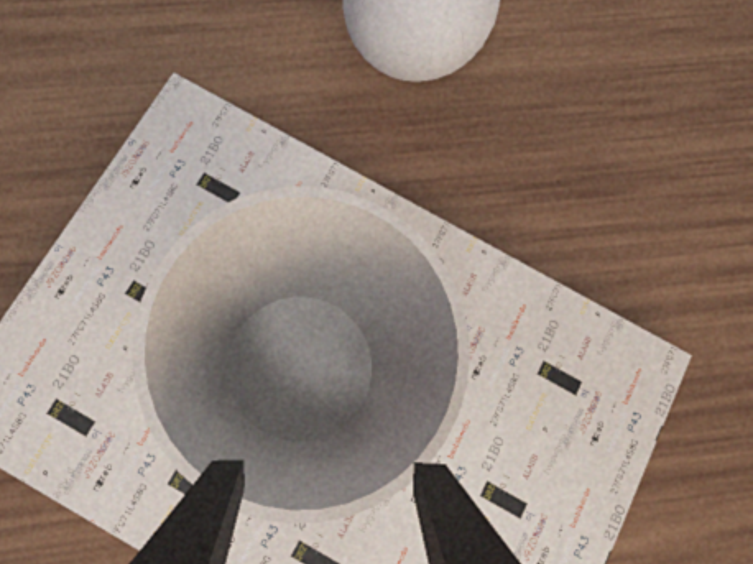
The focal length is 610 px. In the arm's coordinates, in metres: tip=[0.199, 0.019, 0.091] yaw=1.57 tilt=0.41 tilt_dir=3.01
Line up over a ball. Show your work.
Ball: pixel (420, 17)
Going straight down, the gripper lands at: (311, 446)
Offset right in the image ~ 0.035 m
Offset up in the image ~ 0.153 m
Image right, in the arm's axes = (cos(yaw), sin(yaw)) = (cos(1.57), sin(1.57)) = (0.001, 1.000)
Image up, in the arm's axes = (-sin(yaw), cos(yaw)) = (-1.000, 0.001)
Move = offset right * image right + offset up * image up = 0.035 * (0.001, 1.000) + 0.153 * (-1.000, 0.001) = (-0.153, 0.035) m
Target = tip + move = (0.199, 0.019) + (-0.153, 0.035) = (0.046, 0.054) m
Length of the move = sqrt((-0.153)**2 + 0.035**2) = 0.157 m
Lined up before the move (within 0.02 m)? 0.157 >= 0.02, so no
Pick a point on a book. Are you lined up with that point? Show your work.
Book: pixel (510, 444)
Going straight down, the gripper lands at: (311, 446)
Offset right in the image ~ 0.077 m
Offset up in the image ~ 0.001 m
Image right, in the arm's axes = (cos(yaw), sin(yaw)) = (cos(1.57), sin(1.57)) = (0.001, 1.000)
Image up, in the arm's axes = (-sin(yaw), cos(yaw)) = (-1.000, 0.001)
Move = offset right * image right + offset up * image up = 0.077 * (0.001, 1.000) + 0.001 * (-1.000, 0.001) = (-0.001, 0.077) m
Target = tip + move = (0.199, 0.019) + (-0.001, 0.077) = (0.198, 0.096) m
Length of the move = sqrt((-0.001)**2 + 0.077**2) = 0.077 m
Lined up (within 0.02 m)? 0.077 >= 0.02, so no
